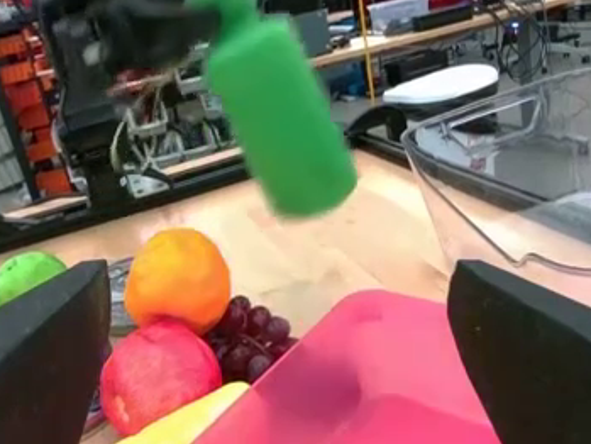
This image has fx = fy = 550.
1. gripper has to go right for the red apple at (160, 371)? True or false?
False.
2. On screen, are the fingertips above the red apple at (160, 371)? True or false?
True.
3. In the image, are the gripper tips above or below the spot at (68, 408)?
In the image, the gripper tips are above the spot at (68, 408).
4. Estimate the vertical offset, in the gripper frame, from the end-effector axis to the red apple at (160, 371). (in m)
Go 0.146 meters down.
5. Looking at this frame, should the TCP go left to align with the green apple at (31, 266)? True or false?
True.
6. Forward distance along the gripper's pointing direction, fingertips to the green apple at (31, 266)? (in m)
The green apple at (31, 266): 0.316 meters.
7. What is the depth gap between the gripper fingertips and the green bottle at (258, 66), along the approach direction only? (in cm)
About 28.2 centimeters along the axis.
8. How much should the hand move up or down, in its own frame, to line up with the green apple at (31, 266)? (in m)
The gripper should go 0.170 meters down.
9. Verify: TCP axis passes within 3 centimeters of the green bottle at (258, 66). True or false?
True.
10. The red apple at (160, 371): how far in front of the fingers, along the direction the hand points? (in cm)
About 15.3 centimeters along the axis.
